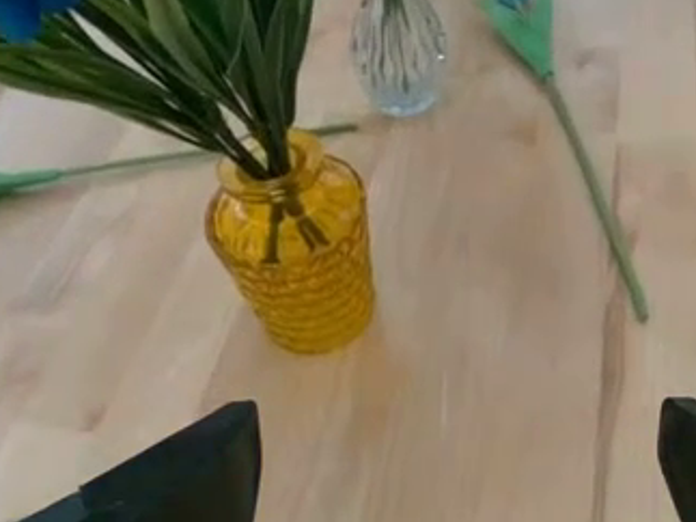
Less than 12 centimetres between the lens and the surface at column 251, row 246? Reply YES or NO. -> NO
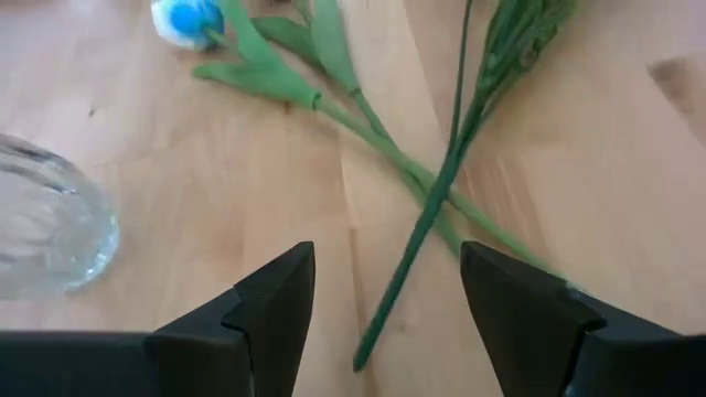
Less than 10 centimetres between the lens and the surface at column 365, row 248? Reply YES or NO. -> NO
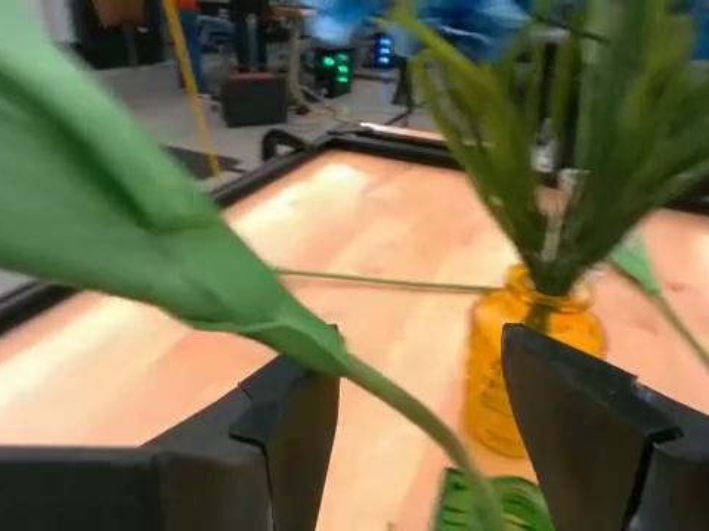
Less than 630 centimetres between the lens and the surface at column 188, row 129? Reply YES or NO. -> YES
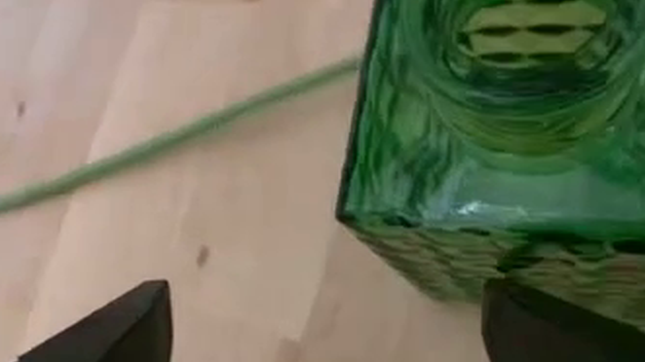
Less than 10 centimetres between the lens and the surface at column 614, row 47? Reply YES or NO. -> YES
